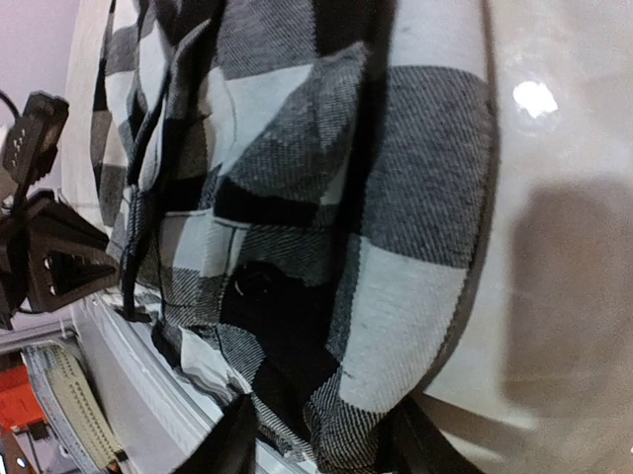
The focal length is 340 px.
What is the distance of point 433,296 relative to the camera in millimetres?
68

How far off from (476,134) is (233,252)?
62mm

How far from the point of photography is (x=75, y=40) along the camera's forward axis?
39.5cm

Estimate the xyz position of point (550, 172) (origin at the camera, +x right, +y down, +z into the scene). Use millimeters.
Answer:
(51, -14, 61)

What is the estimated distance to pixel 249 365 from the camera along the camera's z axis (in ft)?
0.368

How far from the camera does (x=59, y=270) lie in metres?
0.184

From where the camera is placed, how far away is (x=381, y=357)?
7.3 centimetres

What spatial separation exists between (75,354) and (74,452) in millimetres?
230

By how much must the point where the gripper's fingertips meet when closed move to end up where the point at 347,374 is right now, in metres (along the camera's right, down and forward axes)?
(0.006, -0.018, -0.014)

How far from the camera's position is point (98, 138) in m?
0.182

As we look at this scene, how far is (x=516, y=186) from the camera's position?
67 millimetres

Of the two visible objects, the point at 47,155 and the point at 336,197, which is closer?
the point at 336,197

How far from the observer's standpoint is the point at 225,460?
6.1cm

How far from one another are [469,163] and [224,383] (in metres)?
0.144

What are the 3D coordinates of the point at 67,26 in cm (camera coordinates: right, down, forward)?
(-45.4, -38.0, 41.0)

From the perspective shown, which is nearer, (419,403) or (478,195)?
(478,195)

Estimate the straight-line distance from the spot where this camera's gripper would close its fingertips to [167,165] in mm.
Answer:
97

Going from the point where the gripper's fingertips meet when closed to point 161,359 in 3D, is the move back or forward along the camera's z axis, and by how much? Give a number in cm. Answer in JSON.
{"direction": "forward", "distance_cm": 12.9}

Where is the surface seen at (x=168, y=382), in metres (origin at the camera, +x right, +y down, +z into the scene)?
(-0.112, 0.110, 0.220)

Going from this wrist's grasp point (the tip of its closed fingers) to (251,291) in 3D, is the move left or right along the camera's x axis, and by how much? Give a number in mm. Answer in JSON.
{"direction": "left", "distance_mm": 19}

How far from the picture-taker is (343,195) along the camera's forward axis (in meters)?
0.084

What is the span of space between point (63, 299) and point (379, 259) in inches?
8.84

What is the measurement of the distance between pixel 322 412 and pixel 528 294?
6.2cm

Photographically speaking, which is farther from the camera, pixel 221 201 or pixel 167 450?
pixel 167 450

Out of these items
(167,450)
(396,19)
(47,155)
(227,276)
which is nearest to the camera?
(396,19)

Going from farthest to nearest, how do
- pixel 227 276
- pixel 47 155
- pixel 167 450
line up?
pixel 167 450, pixel 47 155, pixel 227 276

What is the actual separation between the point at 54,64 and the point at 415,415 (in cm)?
69.8
